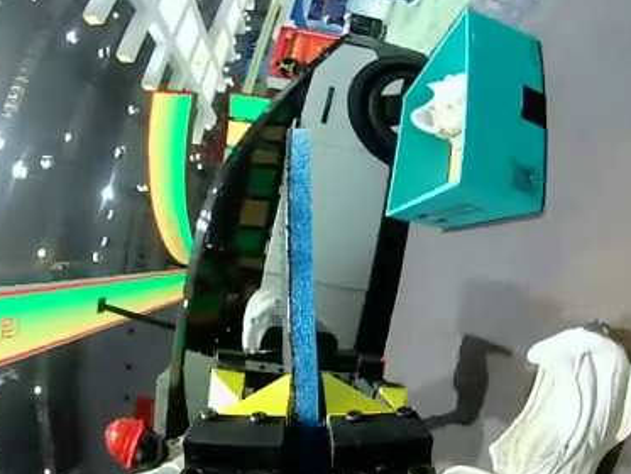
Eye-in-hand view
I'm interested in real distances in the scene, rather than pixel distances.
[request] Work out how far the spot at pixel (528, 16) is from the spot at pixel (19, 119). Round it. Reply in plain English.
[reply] The straight-line distance between the spot at pixel (528, 16) and the spot at pixel (19, 119) is 6.2 m.
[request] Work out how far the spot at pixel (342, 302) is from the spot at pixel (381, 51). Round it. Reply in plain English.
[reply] The straight-line distance between the spot at pixel (342, 302) and the spot at pixel (381, 51) is 2.2 m.
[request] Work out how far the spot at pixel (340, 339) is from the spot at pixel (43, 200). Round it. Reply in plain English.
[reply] The straight-line distance between the spot at pixel (340, 339) and the spot at pixel (43, 200) is 5.4 m.
